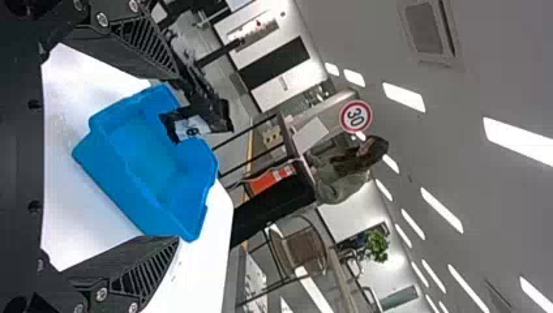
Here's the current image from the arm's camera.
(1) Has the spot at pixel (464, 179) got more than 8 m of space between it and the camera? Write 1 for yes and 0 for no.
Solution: 0
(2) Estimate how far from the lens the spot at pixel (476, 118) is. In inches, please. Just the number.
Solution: 111.8
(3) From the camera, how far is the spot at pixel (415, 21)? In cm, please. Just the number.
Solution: 297.8
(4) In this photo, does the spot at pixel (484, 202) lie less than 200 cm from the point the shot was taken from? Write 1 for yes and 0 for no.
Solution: 0
